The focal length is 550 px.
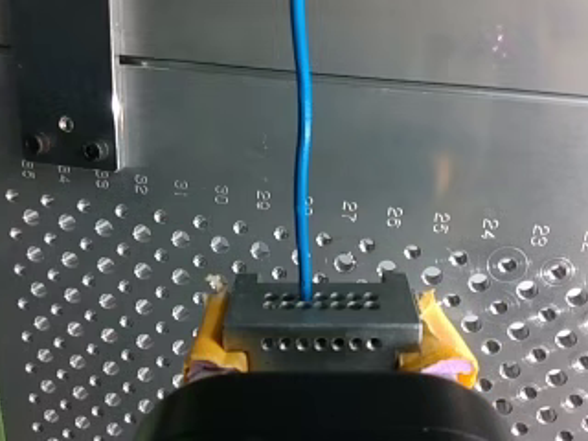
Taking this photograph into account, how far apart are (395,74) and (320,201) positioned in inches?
2.45

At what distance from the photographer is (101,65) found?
9.72 inches

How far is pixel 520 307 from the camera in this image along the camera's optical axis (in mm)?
238

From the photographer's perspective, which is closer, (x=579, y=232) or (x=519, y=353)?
(x=579, y=232)

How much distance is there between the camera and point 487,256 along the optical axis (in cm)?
23.5

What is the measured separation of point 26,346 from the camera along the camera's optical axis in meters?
0.31

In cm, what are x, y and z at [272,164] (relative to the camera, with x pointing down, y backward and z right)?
(-2.5, -24.6, -0.9)

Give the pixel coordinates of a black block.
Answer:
[322,318]

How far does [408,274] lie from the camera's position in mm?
246

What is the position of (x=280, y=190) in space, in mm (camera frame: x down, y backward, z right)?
(-14, -249, -6)

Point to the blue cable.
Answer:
(302, 175)

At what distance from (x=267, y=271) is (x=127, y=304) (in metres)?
0.08

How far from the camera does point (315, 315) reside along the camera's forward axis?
0.12 m

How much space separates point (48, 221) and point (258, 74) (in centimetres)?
13.3

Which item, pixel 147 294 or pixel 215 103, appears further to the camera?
pixel 147 294

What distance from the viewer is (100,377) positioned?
305 millimetres

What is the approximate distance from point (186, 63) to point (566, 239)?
0.18 m

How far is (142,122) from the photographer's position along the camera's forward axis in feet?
0.84

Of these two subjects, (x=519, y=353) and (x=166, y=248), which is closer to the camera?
(x=519, y=353)
